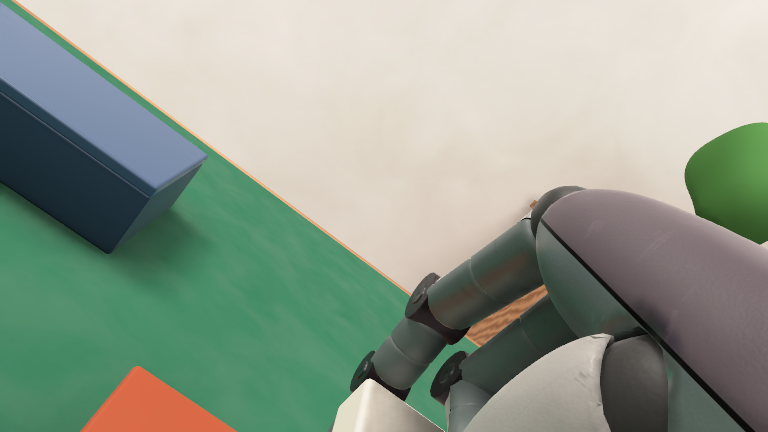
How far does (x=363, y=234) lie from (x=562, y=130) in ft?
2.550

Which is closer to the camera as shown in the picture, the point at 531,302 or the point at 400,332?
the point at 400,332

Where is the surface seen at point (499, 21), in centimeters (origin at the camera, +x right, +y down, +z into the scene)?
(37.8, -63.6, 194.6)

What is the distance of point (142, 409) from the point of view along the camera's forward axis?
198mm

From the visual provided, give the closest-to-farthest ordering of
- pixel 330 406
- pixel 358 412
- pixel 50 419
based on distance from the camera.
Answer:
1. pixel 358 412
2. pixel 50 419
3. pixel 330 406

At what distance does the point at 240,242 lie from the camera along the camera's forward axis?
501mm

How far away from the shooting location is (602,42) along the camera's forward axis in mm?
1976

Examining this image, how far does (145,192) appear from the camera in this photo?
0.340 meters

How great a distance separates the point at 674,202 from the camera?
212.5 centimetres

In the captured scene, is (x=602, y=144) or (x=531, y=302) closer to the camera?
(x=531, y=302)

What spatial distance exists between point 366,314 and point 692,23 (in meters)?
1.896

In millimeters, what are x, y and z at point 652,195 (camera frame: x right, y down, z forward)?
(955, -73, 2115)

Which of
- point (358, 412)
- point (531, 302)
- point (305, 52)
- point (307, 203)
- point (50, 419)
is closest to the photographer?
point (358, 412)

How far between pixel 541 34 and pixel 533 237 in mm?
1985

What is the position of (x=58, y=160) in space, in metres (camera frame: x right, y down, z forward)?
(-0.182, -0.031, 0.333)

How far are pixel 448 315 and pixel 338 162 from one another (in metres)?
1.899

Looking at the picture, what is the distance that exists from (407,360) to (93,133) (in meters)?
0.258

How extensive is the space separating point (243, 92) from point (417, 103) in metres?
0.580

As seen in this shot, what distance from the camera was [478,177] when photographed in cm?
207.4

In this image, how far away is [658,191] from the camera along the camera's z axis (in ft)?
6.929

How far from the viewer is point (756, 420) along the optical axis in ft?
0.199

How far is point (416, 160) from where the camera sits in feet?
6.727
